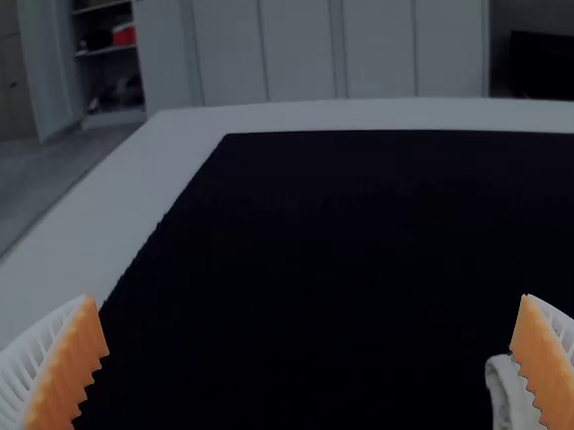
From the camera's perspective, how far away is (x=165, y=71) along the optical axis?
3.408m

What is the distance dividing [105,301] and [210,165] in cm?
33.0

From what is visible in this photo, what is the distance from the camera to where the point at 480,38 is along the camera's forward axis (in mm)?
3178

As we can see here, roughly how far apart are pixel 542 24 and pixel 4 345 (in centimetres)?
408.4

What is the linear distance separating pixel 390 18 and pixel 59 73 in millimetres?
2426

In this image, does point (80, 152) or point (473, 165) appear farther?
point (80, 152)

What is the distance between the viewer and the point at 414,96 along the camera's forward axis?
345.1 centimetres

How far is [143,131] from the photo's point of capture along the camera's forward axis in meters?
1.023

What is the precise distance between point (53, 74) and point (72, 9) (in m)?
0.546

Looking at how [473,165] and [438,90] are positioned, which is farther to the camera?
[438,90]

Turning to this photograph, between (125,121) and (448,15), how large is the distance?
2435 mm

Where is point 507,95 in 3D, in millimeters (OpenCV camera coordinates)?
(1611, -888, 3665)

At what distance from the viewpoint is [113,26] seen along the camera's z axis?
12.861ft

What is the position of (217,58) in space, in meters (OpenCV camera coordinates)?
(-0.479, -1.059, 3.556)

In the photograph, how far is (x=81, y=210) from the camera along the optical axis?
27.93 inches

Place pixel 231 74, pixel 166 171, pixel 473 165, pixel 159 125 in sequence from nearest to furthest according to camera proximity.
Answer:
pixel 473 165
pixel 166 171
pixel 159 125
pixel 231 74

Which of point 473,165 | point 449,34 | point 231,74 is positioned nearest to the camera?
point 473,165

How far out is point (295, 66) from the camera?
3502 mm

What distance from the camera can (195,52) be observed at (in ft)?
11.713

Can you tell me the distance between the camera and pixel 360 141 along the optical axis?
80.4 centimetres

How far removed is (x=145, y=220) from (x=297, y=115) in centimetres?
43.9

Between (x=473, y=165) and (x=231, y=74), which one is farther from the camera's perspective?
(x=231, y=74)

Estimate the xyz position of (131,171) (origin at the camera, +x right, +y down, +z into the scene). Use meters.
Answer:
(-0.242, -0.067, 0.820)
